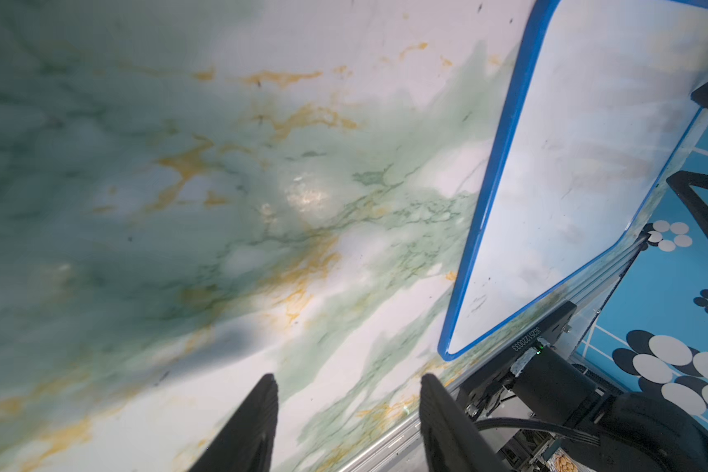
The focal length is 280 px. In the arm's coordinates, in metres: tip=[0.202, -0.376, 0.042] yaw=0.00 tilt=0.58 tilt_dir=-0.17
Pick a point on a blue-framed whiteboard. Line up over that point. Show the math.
Blue-framed whiteboard: pixel (568, 180)
Spot straight below the gripper: (310, 334)
Gap right in the image ≈ 0.183 m
Gap up in the image ≈ 0.024 m
Image right, in the arm's axes = (cos(yaw), sin(yaw)) = (cos(0.00), sin(0.00)) = (1.000, 0.000)
Image up, in the arm's axes = (-sin(yaw), cos(yaw)) = (0.000, 1.000)
Move = gap right · image right + gap up · image up = 0.183 · (1.000, 0.000) + 0.024 · (0.000, 1.000) = (0.183, 0.024) m
New position = tip + move = (0.202, -0.376) + (0.183, 0.024) = (0.385, -0.352) m
Distance to move = √(0.183² + 0.024²) = 0.185 m
Already lined up (within 0.02 m)? 0.185 ≥ 0.02, so no
